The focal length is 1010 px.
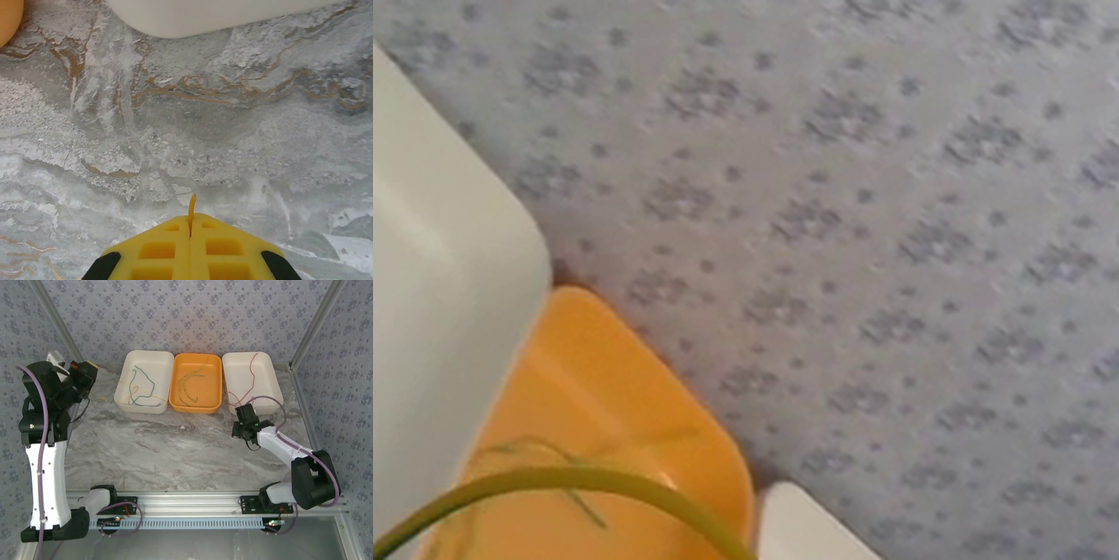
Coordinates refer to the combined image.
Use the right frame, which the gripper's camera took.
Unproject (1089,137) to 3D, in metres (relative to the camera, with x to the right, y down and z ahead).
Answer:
(0.207, -0.086, 0.605)

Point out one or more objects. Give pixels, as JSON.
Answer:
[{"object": "yellow-green wire", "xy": [508, 489]}]

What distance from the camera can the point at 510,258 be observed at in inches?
26.84

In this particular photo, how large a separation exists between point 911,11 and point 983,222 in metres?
0.160

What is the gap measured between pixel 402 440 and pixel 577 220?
0.191 m

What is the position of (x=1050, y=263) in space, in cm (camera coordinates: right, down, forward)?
(20.6, -1.1, 67.6)

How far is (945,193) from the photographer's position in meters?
0.648

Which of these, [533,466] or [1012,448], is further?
[1012,448]

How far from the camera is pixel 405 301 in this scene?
2.173 feet

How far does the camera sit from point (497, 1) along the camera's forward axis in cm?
59.3

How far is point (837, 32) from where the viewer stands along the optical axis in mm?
578

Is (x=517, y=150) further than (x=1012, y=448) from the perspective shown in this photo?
No

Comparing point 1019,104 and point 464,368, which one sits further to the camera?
point 464,368

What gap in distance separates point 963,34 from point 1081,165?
12.0cm

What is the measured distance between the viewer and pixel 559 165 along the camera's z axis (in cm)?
67.2

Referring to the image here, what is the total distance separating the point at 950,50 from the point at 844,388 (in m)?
0.308

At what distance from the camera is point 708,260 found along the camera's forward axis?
714mm

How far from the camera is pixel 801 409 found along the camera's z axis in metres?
0.816
